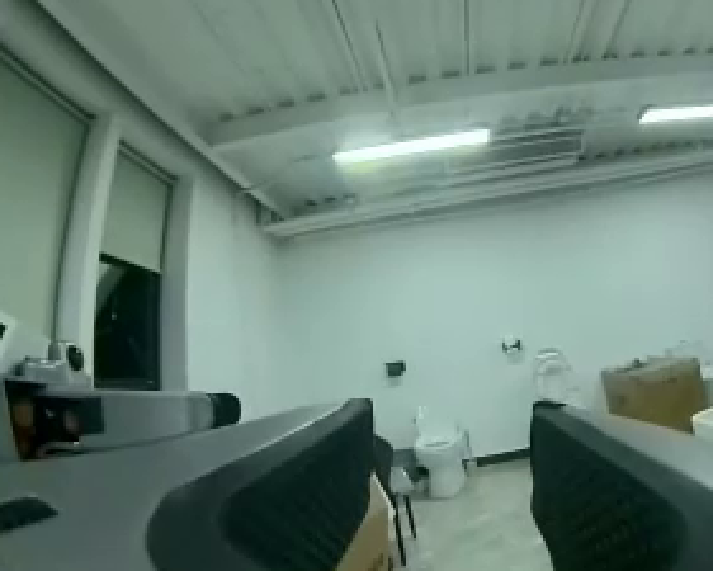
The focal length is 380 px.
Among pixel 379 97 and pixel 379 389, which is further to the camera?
pixel 379 389

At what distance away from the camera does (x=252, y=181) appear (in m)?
3.391

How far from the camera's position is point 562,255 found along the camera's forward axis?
3.464 meters

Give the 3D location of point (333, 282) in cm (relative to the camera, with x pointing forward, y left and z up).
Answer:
(404.4, 23.4, 2.3)

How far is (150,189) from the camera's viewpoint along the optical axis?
2757mm

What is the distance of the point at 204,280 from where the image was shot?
293.5cm

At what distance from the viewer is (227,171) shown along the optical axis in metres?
3.051

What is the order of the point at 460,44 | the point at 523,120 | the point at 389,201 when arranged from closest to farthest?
1. the point at 460,44
2. the point at 523,120
3. the point at 389,201

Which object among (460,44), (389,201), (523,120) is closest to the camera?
(460,44)

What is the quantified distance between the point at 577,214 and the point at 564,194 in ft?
0.852

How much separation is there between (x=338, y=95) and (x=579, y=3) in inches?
67.86

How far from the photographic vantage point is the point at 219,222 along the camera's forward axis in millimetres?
3191

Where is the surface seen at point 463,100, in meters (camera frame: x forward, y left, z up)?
(2.300, -0.680, 1.234)

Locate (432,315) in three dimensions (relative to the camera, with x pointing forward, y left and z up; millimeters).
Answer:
(3730, -724, -307)

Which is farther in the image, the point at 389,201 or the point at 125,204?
the point at 389,201

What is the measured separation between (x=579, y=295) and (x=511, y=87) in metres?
2.214

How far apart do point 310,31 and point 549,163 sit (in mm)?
2392

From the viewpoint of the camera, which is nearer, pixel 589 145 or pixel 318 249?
pixel 589 145

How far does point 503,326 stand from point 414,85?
236.4cm

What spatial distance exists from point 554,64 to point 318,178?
7.787 feet

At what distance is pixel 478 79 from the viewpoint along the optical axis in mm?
2265

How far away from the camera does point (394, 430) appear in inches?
145.05

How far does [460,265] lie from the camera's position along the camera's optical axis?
12.220ft
